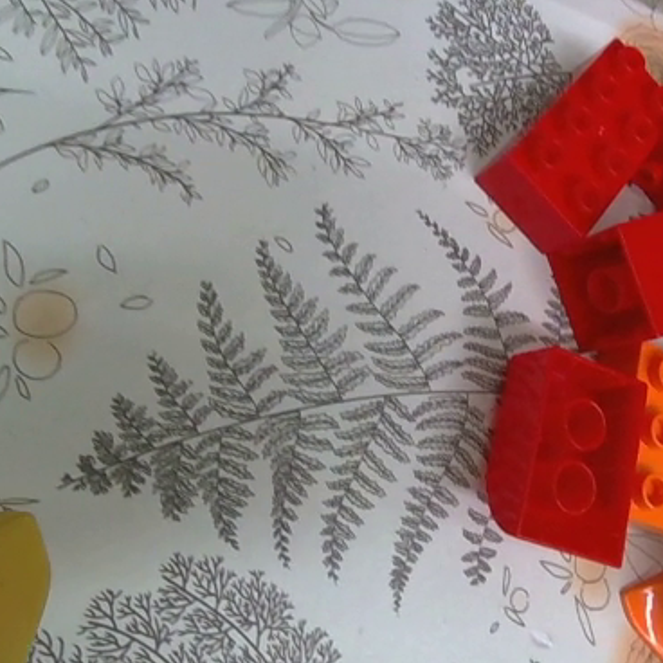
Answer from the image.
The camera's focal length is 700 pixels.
Operator: To put the red lego near column 568, row 444 at the image centre by sliding the object itself, should it move right or left? Answer in JSON.
Robot: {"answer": "left"}
Operator: If I slice the image with a vertical cut through the gripper, which piece, right or left, would not contain the red lego near column 568, row 444? Answer in JSON.
Robot: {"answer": "left"}
